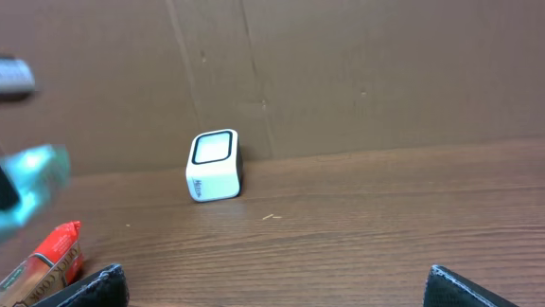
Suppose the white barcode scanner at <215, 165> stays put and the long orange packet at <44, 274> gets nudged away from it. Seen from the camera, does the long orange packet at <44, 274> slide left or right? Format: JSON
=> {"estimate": "left"}
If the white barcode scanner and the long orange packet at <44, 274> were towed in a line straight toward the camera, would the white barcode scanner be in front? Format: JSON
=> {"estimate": "no"}
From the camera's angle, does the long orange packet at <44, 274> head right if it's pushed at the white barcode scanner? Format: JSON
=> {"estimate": "yes"}
